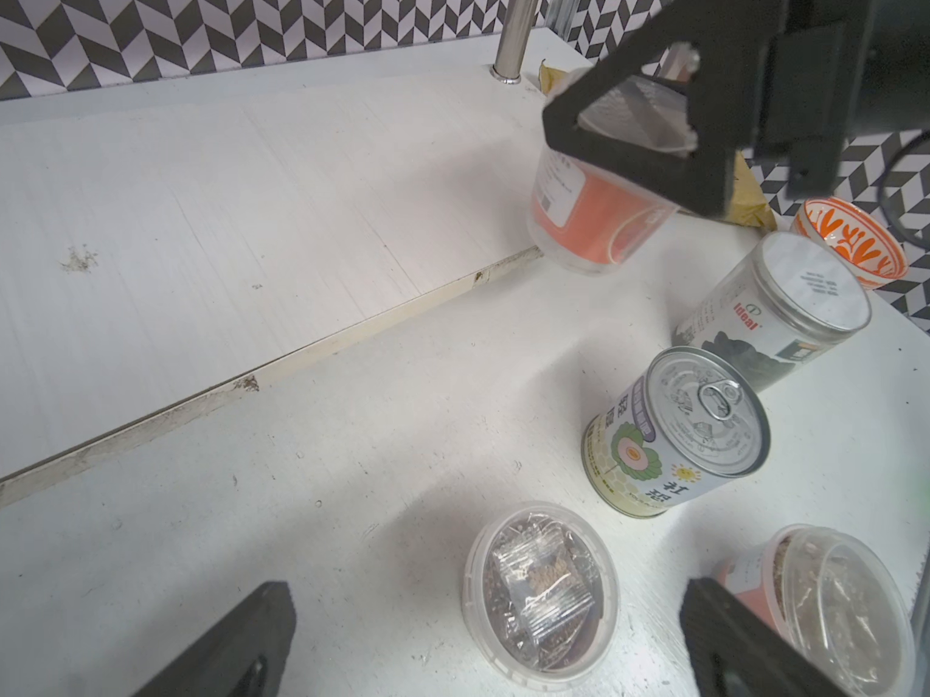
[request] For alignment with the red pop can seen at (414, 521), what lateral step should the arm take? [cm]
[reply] can't see any red pop can
[request] Point to an orange label, then give the depth in cm.
[reply] (594, 208), 20.5 cm
